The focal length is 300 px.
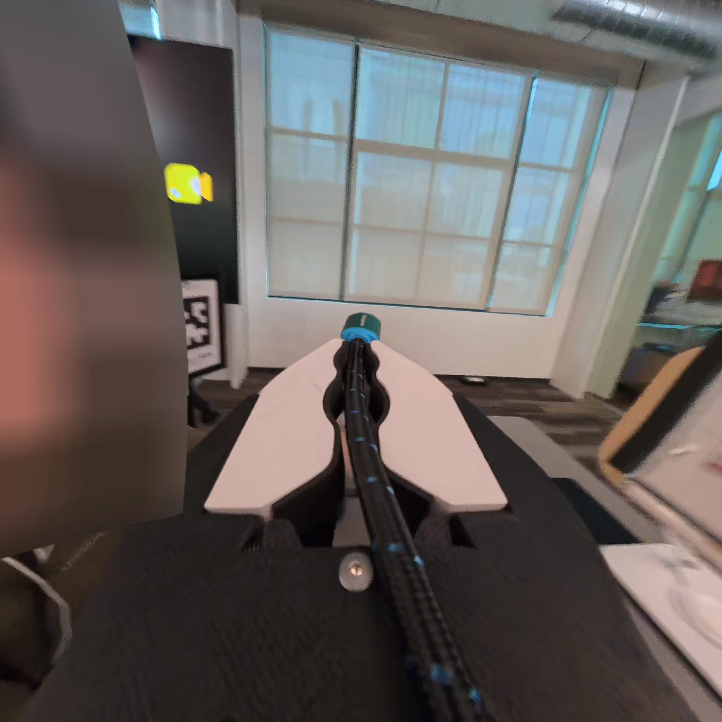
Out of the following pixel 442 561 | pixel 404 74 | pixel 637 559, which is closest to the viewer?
pixel 442 561

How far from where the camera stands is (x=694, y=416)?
0.402 m

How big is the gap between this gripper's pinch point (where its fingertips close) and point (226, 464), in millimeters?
85

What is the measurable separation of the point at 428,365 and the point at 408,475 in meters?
3.271

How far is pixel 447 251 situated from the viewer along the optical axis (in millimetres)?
2996

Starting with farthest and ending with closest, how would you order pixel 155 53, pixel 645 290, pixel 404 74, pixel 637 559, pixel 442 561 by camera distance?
pixel 645 290 > pixel 404 74 > pixel 155 53 > pixel 637 559 > pixel 442 561

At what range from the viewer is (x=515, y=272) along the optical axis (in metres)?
3.137

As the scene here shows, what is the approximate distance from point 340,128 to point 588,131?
2.311 metres

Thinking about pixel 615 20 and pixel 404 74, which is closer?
pixel 615 20

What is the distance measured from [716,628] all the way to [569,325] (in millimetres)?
3465

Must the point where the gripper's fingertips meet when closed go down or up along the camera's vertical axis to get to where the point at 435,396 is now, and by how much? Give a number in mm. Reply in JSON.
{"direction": "down", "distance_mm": 18}

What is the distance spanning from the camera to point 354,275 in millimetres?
2960

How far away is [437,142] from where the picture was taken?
2701 mm

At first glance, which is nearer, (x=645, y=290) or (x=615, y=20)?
(x=615, y=20)

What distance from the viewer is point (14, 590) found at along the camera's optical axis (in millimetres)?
256

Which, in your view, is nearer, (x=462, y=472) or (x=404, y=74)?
(x=462, y=472)

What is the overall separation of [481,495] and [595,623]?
24 millimetres

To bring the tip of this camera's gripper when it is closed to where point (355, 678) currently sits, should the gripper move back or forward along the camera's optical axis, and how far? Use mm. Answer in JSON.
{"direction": "back", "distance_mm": 105}

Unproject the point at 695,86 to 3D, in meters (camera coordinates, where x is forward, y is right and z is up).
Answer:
(2.341, 2.582, 2.123)

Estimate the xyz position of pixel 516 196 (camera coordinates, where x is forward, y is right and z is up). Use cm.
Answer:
(291.6, 149.7, 158.7)

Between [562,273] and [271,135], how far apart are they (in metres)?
3.055

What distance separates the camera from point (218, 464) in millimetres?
73

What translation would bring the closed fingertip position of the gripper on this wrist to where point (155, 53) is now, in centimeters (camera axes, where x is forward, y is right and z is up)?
(96.2, -75.1, 111.5)

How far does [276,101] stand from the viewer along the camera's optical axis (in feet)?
8.115

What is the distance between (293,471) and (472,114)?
3542 millimetres

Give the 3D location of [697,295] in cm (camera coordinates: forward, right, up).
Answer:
(295.8, 328.9, 64.1)

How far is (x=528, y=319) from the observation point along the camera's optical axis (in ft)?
10.637
